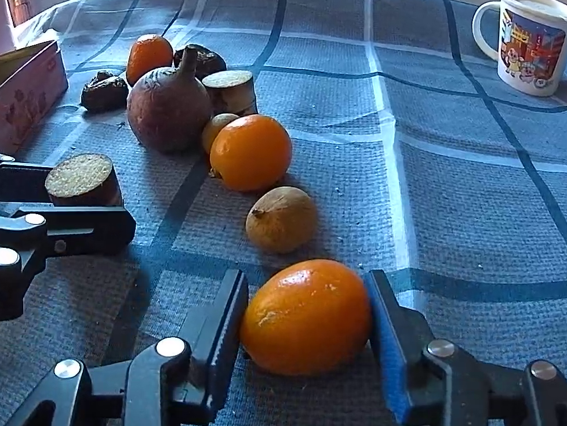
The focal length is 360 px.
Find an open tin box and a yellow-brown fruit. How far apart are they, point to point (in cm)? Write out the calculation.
Open tin box: pixel (3, 95), depth ≈ 18.1 cm
Yellow-brown fruit: pixel (281, 220), depth ≈ 13.4 cm
Offset in the image plane ≈ 21.9 cm
Depth offset = 18.1 − 13.4 = 4.7 cm
Total distance = √(offset in the image plane² + depth offset²) = √(21.9² + 4.7²) = 22.4 cm
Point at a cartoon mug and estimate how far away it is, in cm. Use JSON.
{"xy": [533, 43], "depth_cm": 27.3}
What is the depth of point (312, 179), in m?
0.18
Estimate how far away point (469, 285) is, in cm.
13.3
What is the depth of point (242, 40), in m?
0.36
